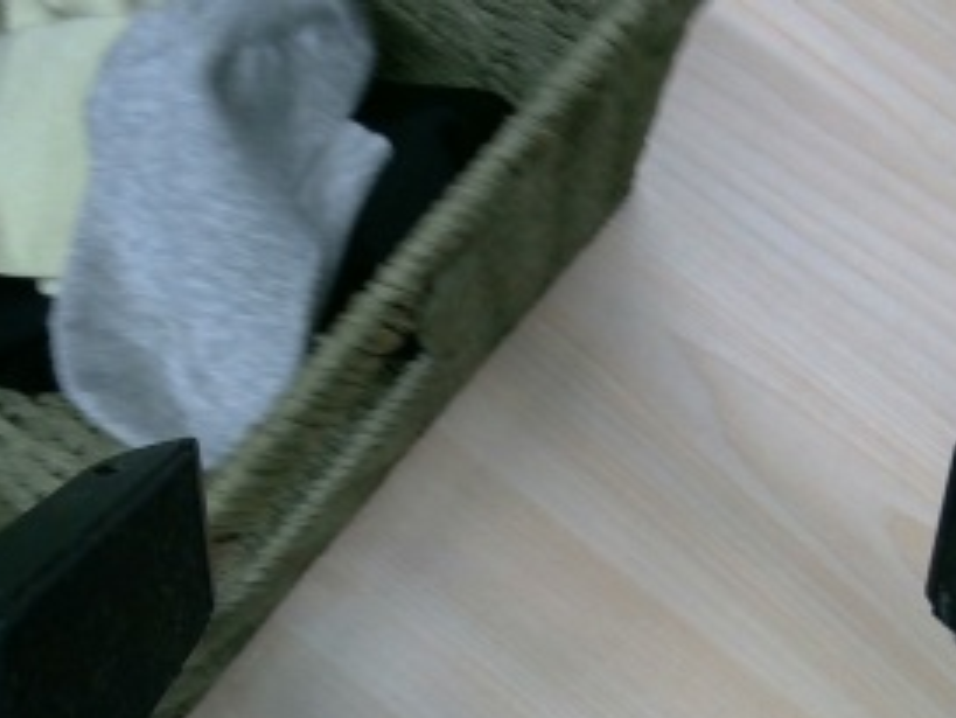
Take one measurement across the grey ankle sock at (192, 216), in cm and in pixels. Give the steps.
Actual span ≈ 6.7 cm
Opposite edges: (88, 198), (339, 243)
Span in the image = sqrt((339 - 88)^2 + (243 - 198)^2) = 255 px
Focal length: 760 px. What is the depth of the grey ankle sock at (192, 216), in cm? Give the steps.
Depth = focal length * actual span / span in the image = 760 * 6.7 / 255 = 20.0 cm
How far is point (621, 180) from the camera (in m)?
0.218
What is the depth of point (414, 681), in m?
0.245
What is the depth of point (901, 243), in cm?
24.2
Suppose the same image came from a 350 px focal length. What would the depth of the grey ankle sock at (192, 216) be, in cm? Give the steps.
Depth = focal length * actual span / span in the image = 350 * 6.7 / 255 = 9.2 cm
